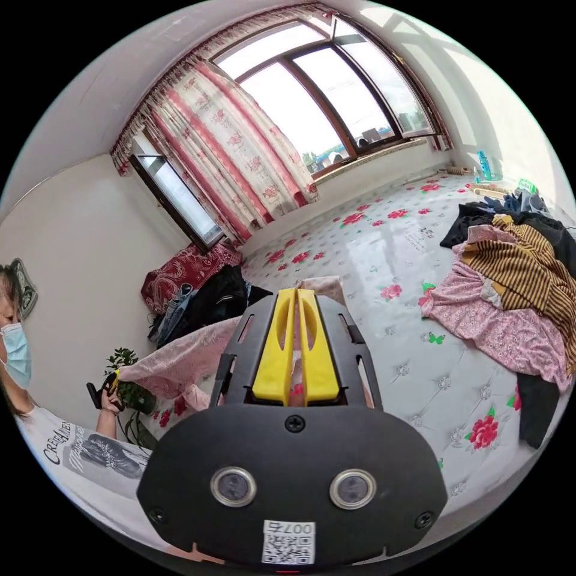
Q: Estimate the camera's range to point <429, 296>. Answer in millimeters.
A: 465 millimeters
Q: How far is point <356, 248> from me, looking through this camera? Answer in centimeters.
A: 94.7 centimeters
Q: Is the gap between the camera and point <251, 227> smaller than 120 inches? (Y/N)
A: Y
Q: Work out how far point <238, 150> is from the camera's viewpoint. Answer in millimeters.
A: 1293 millimeters
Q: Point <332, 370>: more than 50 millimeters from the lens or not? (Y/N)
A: Y
